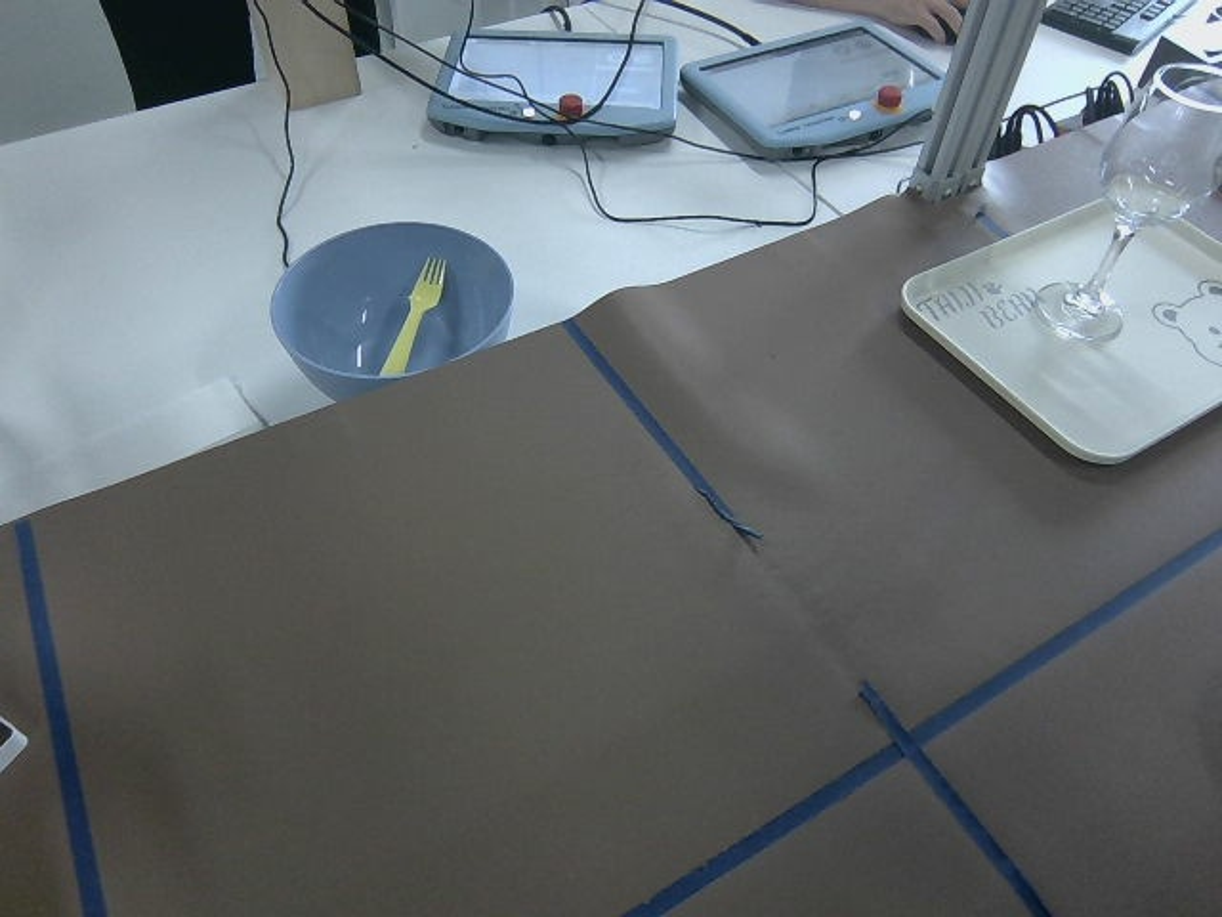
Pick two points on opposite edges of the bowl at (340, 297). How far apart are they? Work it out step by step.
Physical size ≈ 19.6 cm
Opposite edges: (279, 340), (500, 259)
Size in pixels = √((500 − 279)² + (340 − 259)²) = 235 px
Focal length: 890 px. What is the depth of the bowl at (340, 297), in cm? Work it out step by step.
Depth = focal length × physical size / size in pixels = 890 × 19.6 / 235 = 74.2 cm
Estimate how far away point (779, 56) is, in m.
1.136
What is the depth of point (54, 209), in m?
0.946
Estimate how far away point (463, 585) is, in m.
0.547
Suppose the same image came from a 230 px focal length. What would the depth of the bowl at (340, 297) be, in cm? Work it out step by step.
Depth = focal length × physical size / size in pixels = 230 × 19.6 / 235 = 19.2 cm
